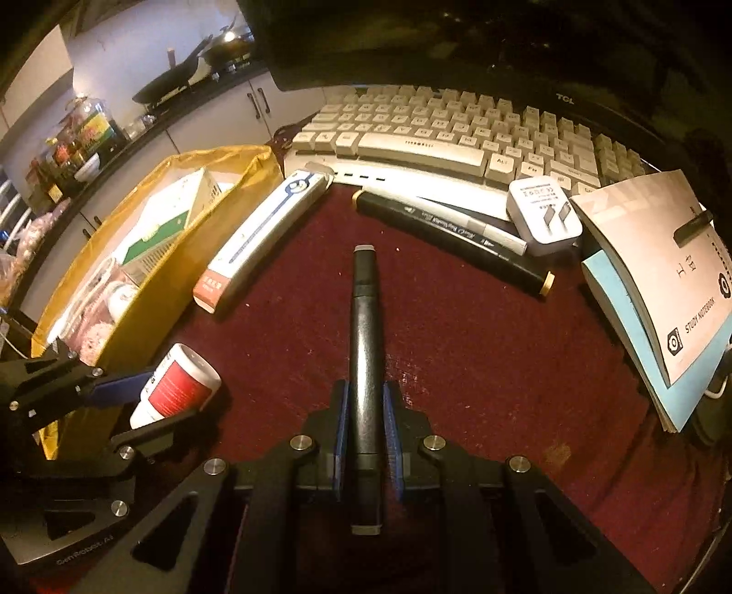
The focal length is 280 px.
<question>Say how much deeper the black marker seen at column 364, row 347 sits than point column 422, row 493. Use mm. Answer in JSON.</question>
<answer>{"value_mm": 62}</answer>
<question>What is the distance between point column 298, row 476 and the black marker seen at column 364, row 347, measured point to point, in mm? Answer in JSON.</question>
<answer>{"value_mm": 70}</answer>
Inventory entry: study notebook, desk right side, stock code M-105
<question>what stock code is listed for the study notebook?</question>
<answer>The listed stock code is M-105.</answer>
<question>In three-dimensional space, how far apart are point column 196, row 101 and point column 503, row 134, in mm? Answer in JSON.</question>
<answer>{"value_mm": 1012}</answer>
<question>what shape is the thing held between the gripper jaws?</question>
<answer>It's a long, thin, roughly cylindrical stick shape.</answer>
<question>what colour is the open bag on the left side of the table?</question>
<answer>The bag is yellow.</answer>
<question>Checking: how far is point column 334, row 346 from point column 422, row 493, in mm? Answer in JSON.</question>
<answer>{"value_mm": 96}</answer>
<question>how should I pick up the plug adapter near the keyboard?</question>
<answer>Grip it by the sides of its body and keep the jaws off the metal prongs.</answer>
